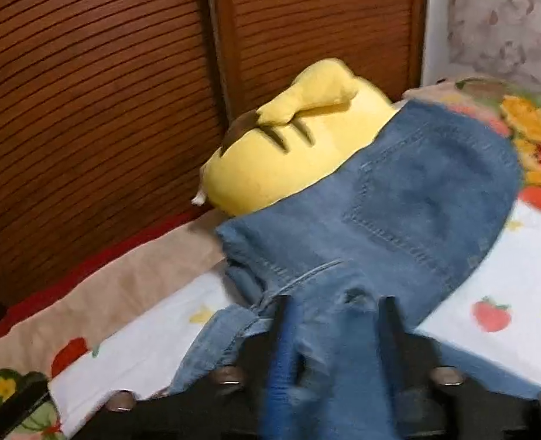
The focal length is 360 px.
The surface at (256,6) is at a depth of 66.2 cm.
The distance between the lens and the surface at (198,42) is 65.0 cm.
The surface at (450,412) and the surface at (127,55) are 67.4 cm apart.
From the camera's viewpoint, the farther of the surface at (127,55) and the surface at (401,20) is the surface at (401,20).
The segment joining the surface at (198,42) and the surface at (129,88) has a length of 15.7 cm.
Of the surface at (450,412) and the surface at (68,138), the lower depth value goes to the surface at (450,412).
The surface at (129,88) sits 61.2 cm from the camera.
